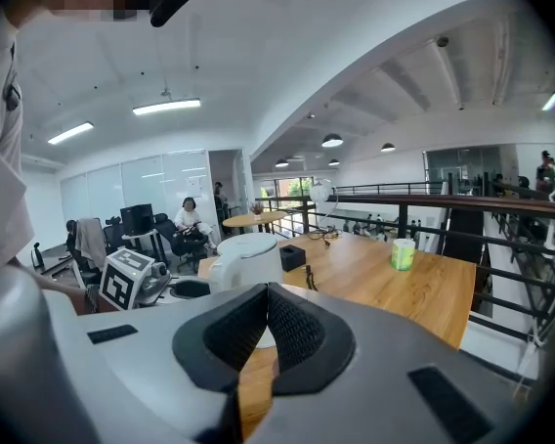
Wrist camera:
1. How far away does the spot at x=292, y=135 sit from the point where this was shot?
roughly 218.4 in
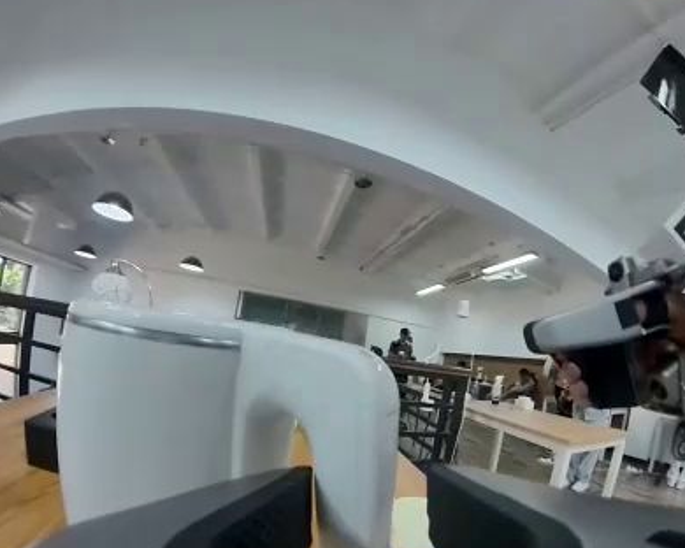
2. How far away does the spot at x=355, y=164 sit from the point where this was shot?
roughly 65.9 in
